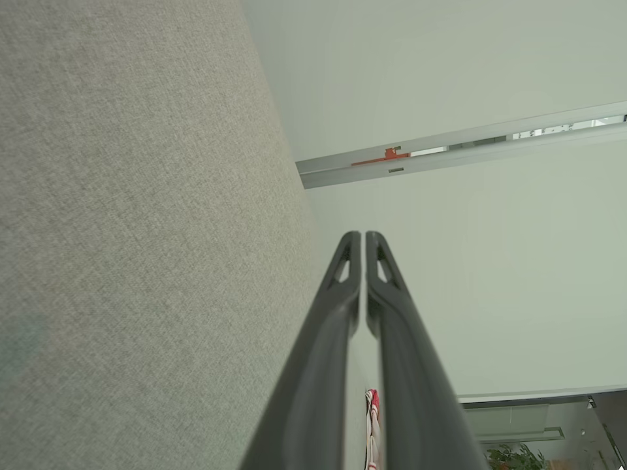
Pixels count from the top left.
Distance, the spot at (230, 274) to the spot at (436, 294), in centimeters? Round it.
79
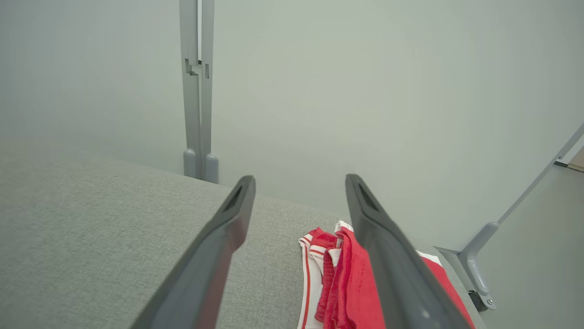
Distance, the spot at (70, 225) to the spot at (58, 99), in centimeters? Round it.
67
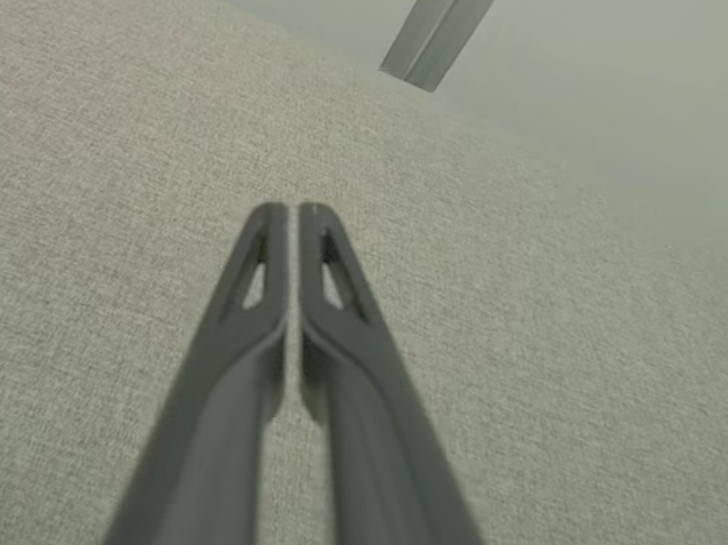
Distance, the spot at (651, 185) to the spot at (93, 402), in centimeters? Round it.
85
